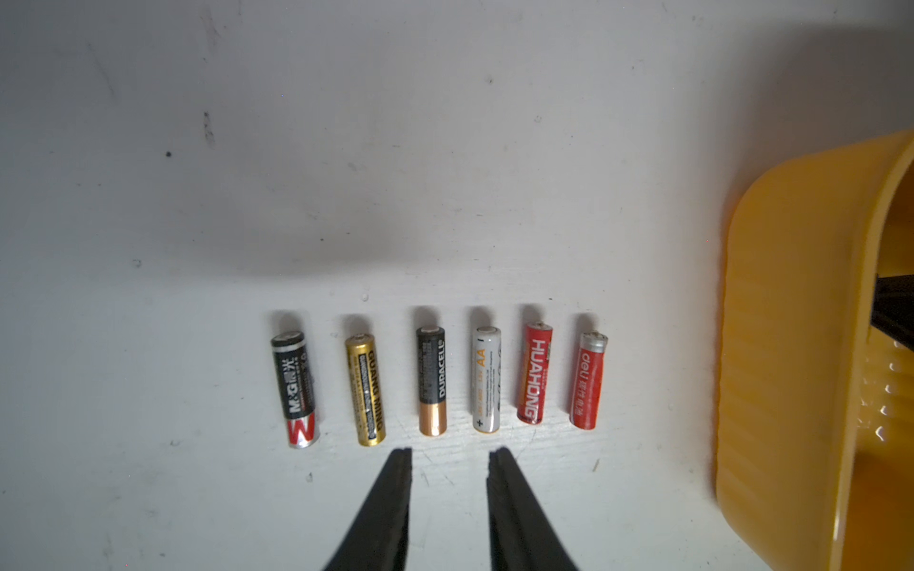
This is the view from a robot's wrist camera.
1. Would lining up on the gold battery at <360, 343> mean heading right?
no
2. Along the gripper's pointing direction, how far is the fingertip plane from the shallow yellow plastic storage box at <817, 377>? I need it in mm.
I'd say 42 millimetres.
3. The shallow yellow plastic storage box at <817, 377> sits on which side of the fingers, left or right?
Right, judging by the image.
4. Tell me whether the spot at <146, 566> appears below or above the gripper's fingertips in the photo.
The spot at <146, 566> appears below the gripper's fingertips in the photo.
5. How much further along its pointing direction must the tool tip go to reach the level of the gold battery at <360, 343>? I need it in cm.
Roughly 5.3 centimetres.
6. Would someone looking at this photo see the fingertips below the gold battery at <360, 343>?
Yes.
